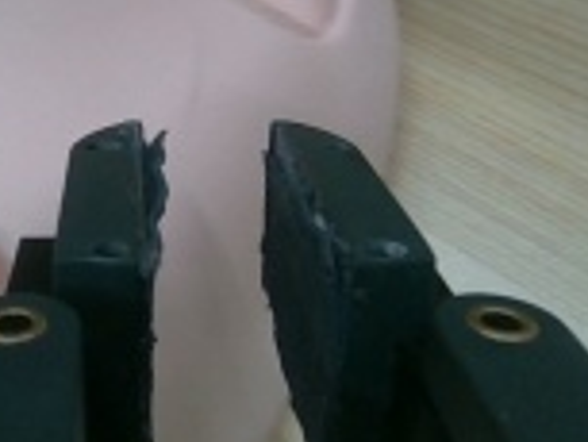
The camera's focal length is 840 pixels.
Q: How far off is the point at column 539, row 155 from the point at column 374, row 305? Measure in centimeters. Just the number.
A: 12.9
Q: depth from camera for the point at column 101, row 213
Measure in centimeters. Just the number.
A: 8.1
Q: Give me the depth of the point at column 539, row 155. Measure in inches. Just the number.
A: 7.7
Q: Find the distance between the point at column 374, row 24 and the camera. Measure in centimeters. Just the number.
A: 18.3
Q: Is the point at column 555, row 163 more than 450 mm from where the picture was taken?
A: No.
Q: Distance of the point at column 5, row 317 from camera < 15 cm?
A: Yes.
